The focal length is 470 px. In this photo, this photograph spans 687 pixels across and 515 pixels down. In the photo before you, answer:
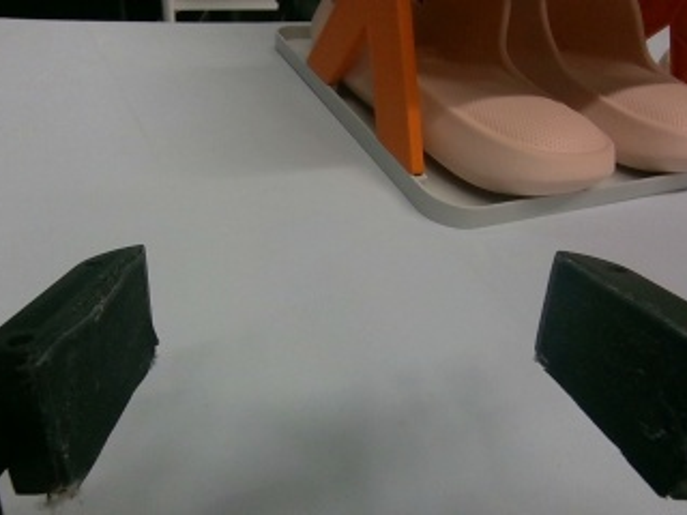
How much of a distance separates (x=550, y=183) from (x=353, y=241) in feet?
0.313

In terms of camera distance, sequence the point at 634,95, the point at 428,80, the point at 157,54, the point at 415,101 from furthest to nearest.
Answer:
the point at 157,54
the point at 634,95
the point at 428,80
the point at 415,101

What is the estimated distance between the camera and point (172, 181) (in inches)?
8.60

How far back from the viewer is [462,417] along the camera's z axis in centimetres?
15.0

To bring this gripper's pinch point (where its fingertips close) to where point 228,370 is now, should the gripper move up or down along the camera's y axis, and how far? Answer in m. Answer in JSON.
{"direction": "down", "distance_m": 0.029}

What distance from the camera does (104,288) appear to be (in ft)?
0.252

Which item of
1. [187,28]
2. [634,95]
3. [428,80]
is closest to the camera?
[428,80]

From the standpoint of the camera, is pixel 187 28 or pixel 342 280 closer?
pixel 342 280

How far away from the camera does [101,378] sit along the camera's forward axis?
74mm

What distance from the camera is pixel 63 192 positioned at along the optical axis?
0.655ft

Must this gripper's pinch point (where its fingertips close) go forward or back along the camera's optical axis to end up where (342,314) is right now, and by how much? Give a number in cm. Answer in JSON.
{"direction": "forward", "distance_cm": 5.9}

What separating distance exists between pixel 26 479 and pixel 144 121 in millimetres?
232

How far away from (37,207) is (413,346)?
0.548 ft

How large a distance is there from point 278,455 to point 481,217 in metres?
0.145

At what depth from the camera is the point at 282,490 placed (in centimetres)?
12.4

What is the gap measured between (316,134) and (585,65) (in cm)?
18.1

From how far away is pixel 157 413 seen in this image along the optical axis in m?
0.133

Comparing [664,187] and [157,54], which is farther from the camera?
[157,54]

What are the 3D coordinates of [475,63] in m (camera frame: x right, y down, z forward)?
(0.079, -0.118, 0.289)

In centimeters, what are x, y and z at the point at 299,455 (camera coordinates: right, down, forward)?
(-1.3, 5.6, 13.1)

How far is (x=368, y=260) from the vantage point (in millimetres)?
197

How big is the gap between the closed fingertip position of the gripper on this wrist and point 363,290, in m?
0.071

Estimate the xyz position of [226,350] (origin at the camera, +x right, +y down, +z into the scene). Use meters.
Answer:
(-0.039, 0.031, 0.153)

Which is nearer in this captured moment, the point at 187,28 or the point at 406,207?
the point at 406,207

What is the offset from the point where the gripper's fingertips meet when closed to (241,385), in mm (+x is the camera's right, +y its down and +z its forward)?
(-32, 33, 31)

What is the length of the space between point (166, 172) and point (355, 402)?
0.147 m

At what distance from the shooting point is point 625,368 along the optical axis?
8.0cm
